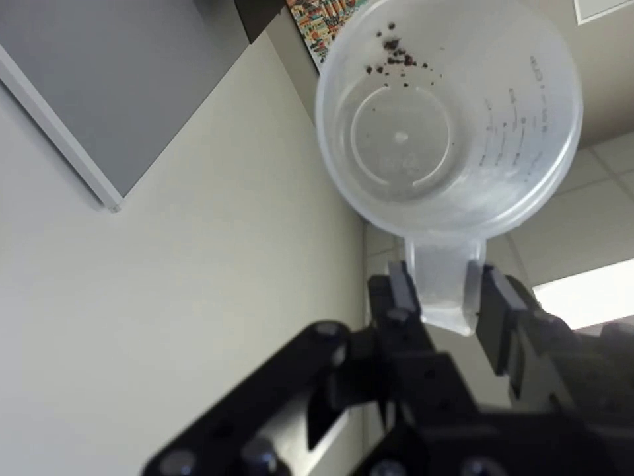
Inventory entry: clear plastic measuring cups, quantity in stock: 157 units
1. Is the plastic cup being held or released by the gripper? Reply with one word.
Held
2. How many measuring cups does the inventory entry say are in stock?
The entry lists 157 units in stock.
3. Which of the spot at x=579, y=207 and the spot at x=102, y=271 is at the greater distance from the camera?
spot at x=579, y=207
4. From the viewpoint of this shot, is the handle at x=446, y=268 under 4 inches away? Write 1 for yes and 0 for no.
0
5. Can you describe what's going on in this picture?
A black gripper is holding a clear plastic measuring cup by its handle, with a few dark crumbs or bits inside the cup. Behind it are a pale wall, a grey panel, part of a colorful picture and a tiled ceiling with a bright light.
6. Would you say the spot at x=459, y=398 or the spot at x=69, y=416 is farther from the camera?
spot at x=69, y=416
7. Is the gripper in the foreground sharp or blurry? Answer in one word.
Blurry
